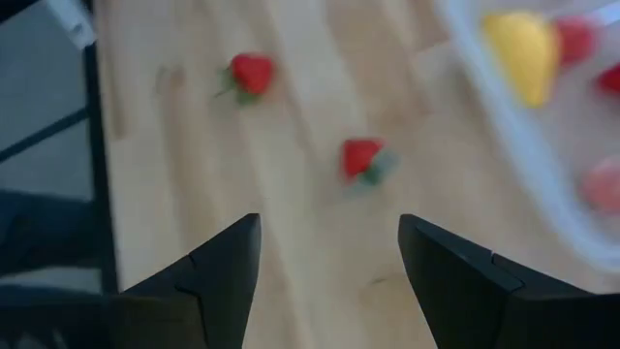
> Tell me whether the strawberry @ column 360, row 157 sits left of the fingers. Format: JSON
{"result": false}
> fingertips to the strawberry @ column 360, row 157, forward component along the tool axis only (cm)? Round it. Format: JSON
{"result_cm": 10}
